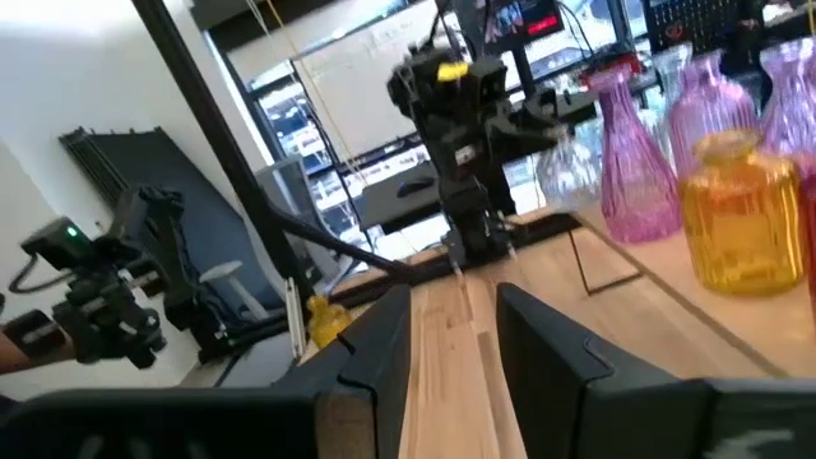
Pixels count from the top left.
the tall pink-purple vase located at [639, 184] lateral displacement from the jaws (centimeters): 18.1 to the right
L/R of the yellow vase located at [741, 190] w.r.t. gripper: right
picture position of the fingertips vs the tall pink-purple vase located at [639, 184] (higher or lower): lower
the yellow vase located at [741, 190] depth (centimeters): 23.9
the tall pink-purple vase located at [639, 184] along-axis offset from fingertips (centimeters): 25.2
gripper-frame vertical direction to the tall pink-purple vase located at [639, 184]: down
